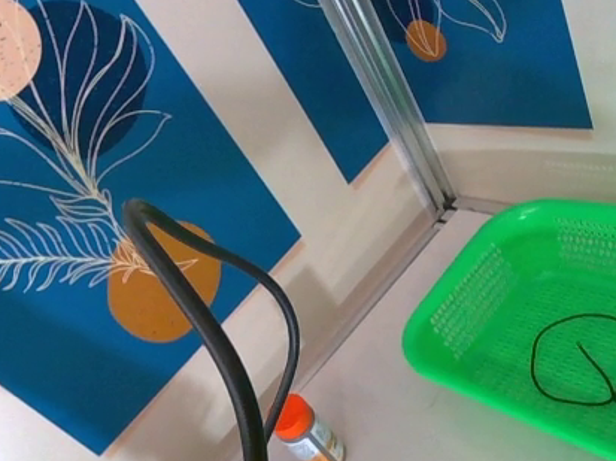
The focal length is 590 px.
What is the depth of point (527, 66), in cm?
66.4
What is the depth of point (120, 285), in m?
0.721
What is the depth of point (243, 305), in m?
0.828
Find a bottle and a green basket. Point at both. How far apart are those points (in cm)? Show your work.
Bottle: at (309, 439), depth ≈ 66.6 cm
Green basket: at (577, 317), depth ≈ 65.9 cm
Difference in the image plane ≈ 33.4 cm
Depth difference = 66.6 - 65.9 = 0.7 cm
Distance = sqrt(difference in the image plane^2 + depth difference^2) = sqrt(33.4^2 + 0.7^2) = 33.4 cm
